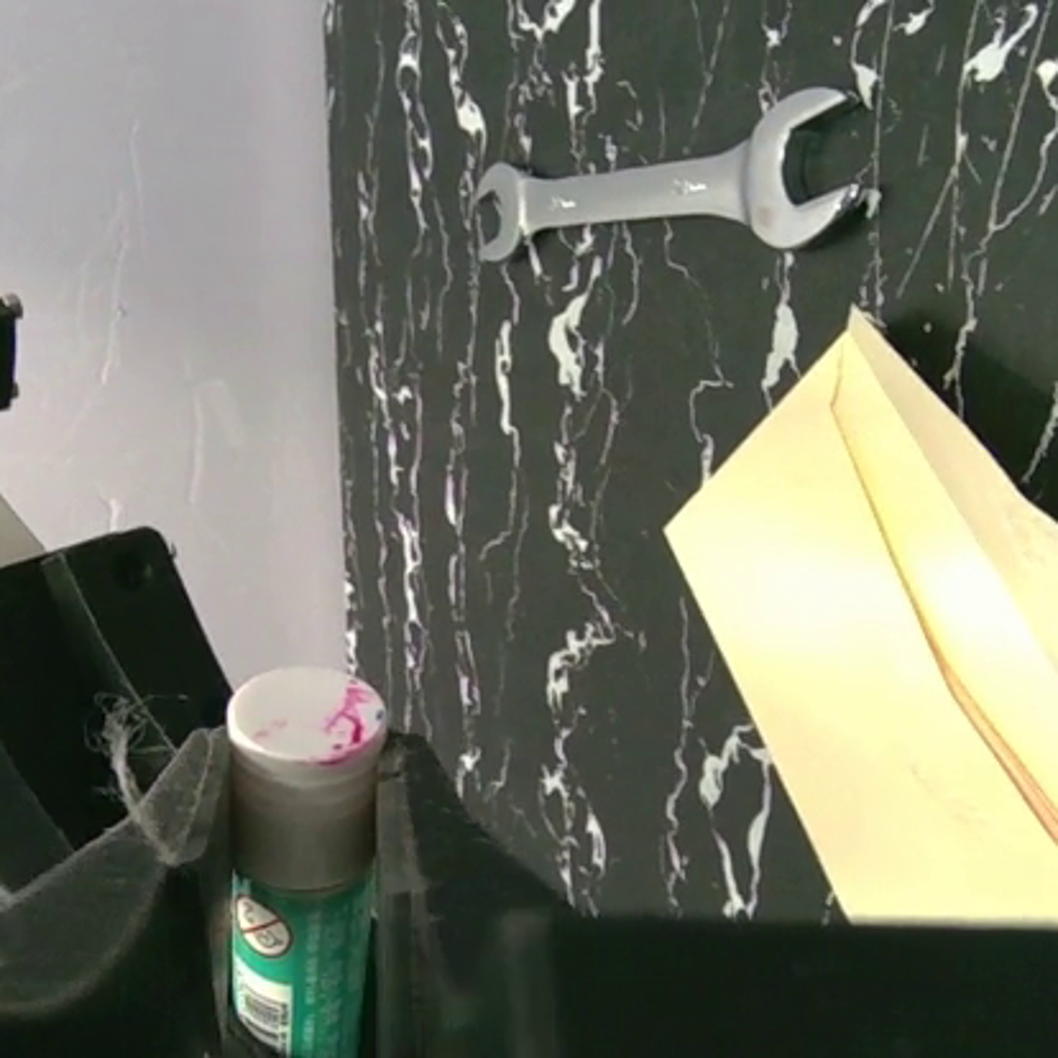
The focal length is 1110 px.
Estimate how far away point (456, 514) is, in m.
0.588
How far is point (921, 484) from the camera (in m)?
0.316
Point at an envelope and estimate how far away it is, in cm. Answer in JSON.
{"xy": [905, 612], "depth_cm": 33.1}
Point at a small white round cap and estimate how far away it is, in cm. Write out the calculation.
Location: (302, 716)
Edge pixels: (307, 668), (307, 890)
Size in the image = 890 - 668 = 222 px
Real size ≈ 2.7 cm
Depth = focal length · real size / size in the image = 1110 · 2.7 / 222 = 13.5 cm
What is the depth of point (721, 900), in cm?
42.4
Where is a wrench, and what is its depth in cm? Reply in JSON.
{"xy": [724, 185], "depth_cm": 37.6}
